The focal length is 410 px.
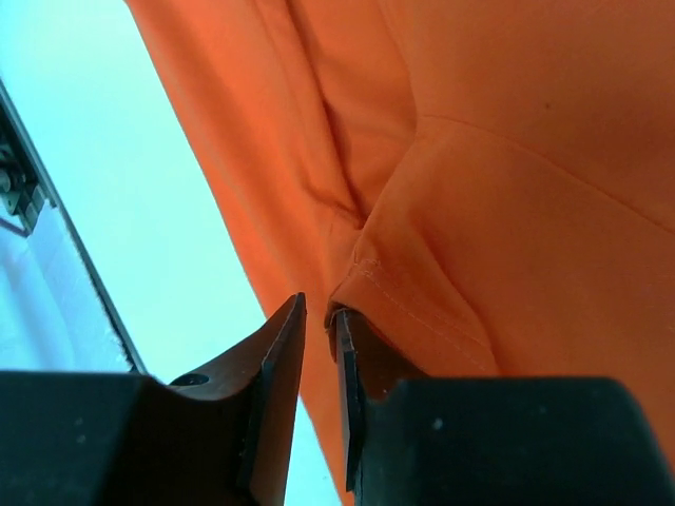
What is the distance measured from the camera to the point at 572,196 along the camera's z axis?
12.4cm

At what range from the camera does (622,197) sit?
0.118 meters

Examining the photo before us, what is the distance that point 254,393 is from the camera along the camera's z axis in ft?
0.213

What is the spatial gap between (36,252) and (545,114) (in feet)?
1.481

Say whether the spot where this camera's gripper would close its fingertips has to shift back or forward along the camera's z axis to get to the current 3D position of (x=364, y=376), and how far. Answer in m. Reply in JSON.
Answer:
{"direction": "back", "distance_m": 0.072}

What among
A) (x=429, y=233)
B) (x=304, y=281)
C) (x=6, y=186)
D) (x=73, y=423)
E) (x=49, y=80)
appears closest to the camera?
(x=73, y=423)

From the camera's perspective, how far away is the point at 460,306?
0.146m

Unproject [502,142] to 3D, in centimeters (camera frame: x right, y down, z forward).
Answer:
(5.2, -3.7, 12.9)

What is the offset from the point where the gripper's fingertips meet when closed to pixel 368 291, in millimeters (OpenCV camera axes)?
(18, -5, 2)

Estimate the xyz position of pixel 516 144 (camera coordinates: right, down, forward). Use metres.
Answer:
(0.055, -0.036, 0.128)

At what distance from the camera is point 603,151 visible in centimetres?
11.8

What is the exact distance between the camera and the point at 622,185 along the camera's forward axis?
11.8 centimetres

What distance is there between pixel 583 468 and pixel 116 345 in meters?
0.372

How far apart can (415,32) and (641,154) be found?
0.077 meters

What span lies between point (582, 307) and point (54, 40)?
14.12 inches

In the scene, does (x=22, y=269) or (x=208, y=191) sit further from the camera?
(x=22, y=269)

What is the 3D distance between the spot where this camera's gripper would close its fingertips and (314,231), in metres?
0.042

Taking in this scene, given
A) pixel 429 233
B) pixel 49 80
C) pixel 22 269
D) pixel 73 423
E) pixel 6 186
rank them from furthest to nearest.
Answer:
pixel 22 269 > pixel 6 186 > pixel 49 80 > pixel 429 233 > pixel 73 423

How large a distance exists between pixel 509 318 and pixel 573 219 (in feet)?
0.127

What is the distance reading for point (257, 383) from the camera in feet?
0.239

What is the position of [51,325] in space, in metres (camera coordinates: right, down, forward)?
(-0.299, 0.069, 0.425)

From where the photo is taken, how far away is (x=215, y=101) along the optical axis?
198mm

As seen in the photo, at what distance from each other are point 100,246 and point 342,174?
0.244 m

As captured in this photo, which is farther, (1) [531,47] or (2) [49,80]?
(2) [49,80]

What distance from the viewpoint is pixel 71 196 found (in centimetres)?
32.8

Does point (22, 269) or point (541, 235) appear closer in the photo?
point (541, 235)

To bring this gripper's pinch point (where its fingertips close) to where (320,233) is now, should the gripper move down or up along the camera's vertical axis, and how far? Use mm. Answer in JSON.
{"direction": "up", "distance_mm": 27}
